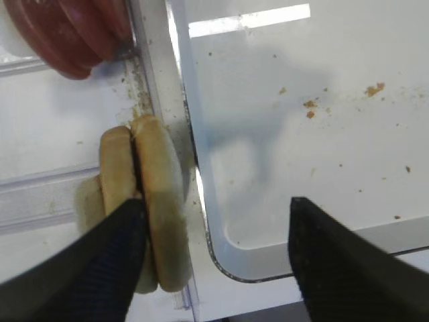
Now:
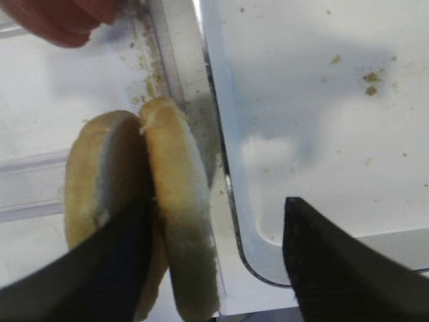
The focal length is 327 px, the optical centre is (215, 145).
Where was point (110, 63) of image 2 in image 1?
[104, 94]
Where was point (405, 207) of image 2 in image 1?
[346, 210]
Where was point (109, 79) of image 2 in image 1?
[102, 107]
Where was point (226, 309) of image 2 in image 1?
[200, 315]
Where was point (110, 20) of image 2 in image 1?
[109, 58]
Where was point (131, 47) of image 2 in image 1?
[122, 81]
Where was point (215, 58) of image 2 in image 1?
[189, 89]
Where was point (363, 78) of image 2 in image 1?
[303, 104]
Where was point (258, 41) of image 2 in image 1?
[222, 77]
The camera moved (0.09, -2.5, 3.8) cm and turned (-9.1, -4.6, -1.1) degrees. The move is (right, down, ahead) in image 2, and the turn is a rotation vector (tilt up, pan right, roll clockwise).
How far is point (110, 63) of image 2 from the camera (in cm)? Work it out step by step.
Same point in image 1: (104, 94)
Lens distortion: small
With the camera's turn undone = (104, 94) rotated by (9.1, 4.6, 1.1) degrees = (130, 39)
Shift in y = 39 − 63 = -24 px
Pixels from centre = 39 − 145 = -106 px
Depth = (focal length × move down − pixels from centre × move ahead) / shift = (327 × (-2.5) − (-106) × 3.8) / (-24) = (-817.5 − (-402.8)) / (-24) = -414.7 / (-24) = 17.3 cm
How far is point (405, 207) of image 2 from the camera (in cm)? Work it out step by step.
Same point in image 1: (346, 210)
Lens distortion: small
With the camera's turn undone = (346, 210) rotated by (9.1, 4.6, 1.1) degrees = (374, 161)
Shift in y = 161 − 207 = -46 px
Pixels from centre = 161 − 145 = 16 px
Depth = (focal length × move down − pixels from centre × move ahead) / shift = (327 × (-2.5) − 16 × 3.8) / (-46) = (-817.5 − 60.8) / (-46) = -878.3 / (-46) = 19.1 cm
